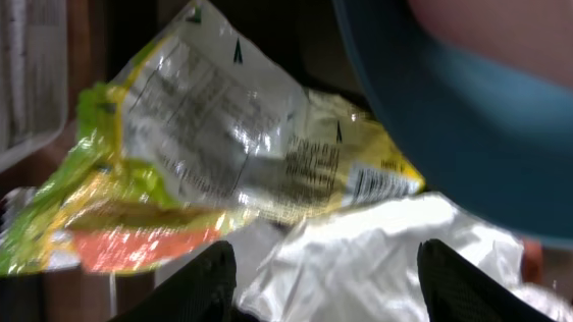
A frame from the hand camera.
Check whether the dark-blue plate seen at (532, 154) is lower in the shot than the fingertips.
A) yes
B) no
B
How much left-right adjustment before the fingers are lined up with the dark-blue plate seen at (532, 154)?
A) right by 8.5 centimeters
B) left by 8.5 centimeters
A
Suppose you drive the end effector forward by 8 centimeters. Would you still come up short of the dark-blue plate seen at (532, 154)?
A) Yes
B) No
B
